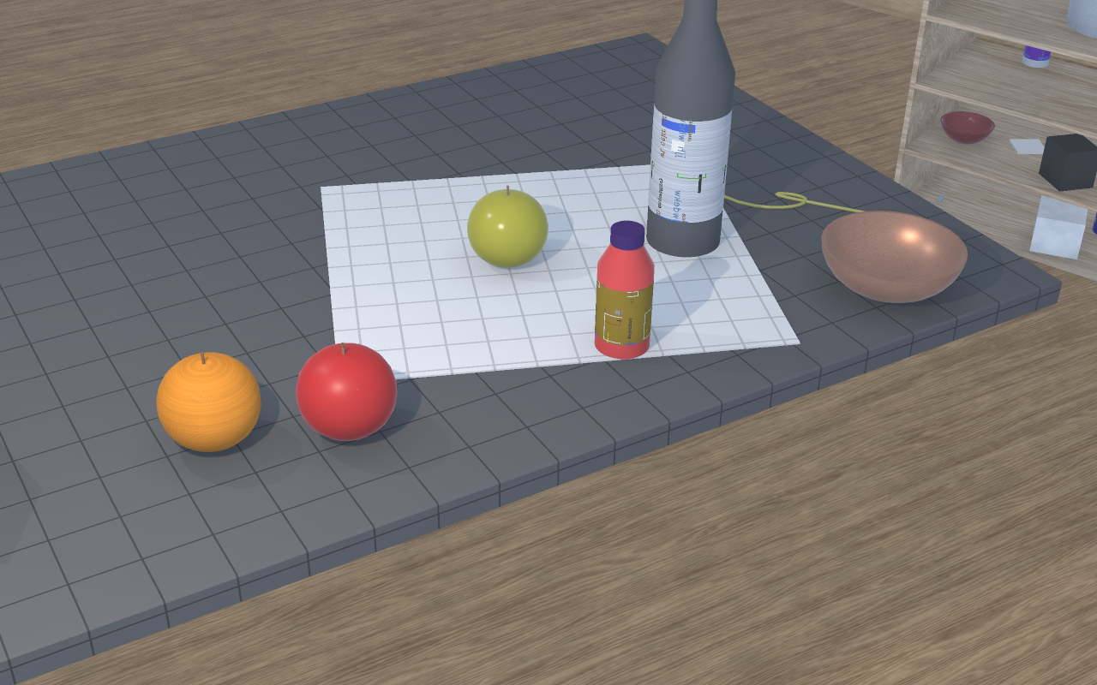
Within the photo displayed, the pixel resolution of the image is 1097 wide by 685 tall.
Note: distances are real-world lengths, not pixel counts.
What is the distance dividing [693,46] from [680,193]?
0.15 metres

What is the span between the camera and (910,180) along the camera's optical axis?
9.997 feet

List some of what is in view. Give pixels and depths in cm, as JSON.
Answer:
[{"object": "bowl", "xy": [893, 255], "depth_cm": 145.6}]

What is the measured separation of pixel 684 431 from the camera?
4.107 feet

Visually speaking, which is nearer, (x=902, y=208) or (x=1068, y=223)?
(x=902, y=208)

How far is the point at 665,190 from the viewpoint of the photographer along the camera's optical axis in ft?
4.69

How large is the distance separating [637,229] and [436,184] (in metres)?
0.39

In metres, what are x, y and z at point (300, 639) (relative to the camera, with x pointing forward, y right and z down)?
(1.996, -0.342, 0.410)

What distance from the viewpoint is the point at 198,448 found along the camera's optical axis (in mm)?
1165

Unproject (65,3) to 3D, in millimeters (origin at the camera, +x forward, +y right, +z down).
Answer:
(3974, -1327, -931)

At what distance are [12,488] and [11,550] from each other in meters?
0.08

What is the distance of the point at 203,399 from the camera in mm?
1143

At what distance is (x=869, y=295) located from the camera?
4.508ft

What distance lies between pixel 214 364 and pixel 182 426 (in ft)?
0.18

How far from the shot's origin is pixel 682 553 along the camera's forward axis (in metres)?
2.15

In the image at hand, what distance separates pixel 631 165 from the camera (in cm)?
163.4

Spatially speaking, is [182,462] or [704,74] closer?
[182,462]
